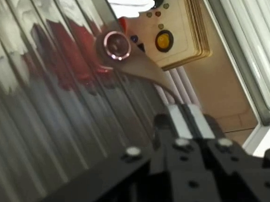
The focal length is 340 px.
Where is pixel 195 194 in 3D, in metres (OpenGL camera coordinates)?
(0.016, -0.026, -0.095)

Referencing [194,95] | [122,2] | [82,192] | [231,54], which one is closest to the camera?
[82,192]

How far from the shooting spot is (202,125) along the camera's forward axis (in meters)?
0.148

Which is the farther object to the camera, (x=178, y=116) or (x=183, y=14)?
(x=183, y=14)

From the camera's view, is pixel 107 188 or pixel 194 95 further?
pixel 194 95

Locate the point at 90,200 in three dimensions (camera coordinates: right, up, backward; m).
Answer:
(-0.013, -0.028, -0.097)

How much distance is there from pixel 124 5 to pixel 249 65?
146 mm

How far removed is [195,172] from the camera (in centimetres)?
10.7

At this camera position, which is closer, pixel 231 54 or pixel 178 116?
pixel 178 116

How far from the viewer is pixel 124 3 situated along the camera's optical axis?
0.311 metres

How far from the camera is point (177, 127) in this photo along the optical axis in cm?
14.6

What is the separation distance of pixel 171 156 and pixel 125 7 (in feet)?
0.722

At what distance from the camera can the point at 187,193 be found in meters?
0.096

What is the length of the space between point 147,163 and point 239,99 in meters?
0.290

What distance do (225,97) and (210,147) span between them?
11.20 inches

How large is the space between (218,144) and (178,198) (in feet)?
0.144

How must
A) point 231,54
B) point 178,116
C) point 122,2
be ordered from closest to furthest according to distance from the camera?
point 178,116
point 122,2
point 231,54

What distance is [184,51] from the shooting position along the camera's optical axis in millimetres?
344

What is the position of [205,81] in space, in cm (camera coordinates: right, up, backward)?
(8.6, 2.5, -42.4)

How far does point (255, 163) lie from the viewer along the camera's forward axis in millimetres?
122

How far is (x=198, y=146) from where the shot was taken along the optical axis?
0.131m

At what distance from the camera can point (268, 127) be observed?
372 mm

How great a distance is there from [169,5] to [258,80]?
0.121 meters
